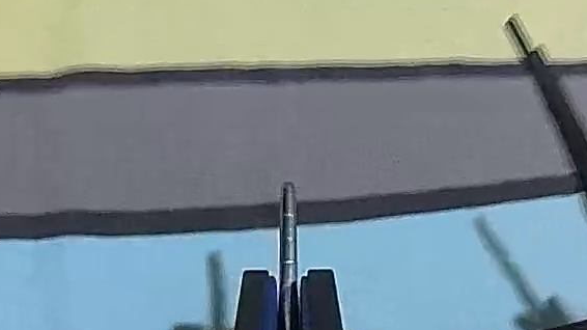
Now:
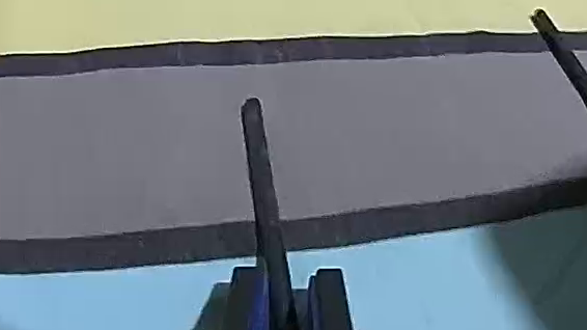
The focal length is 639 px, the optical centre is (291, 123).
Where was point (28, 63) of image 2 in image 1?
[102, 77]
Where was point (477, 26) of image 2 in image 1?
[455, 57]
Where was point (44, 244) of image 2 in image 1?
[122, 215]
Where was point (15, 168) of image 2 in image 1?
[95, 157]
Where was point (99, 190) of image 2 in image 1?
[163, 175]
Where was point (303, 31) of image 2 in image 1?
[319, 57]
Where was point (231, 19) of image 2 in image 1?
[262, 45]
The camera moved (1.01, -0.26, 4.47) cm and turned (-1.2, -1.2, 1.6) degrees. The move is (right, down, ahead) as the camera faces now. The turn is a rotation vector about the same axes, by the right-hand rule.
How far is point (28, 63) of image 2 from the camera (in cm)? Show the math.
Same point in image 1: (102, 77)
Lens distortion: too large to triangulate
Depth by eye ≈ 15.4 cm
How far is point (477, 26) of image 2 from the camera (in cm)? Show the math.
Same point in image 1: (455, 57)
Lens distortion: too large to triangulate
Depth by eye ≈ 18.3 cm
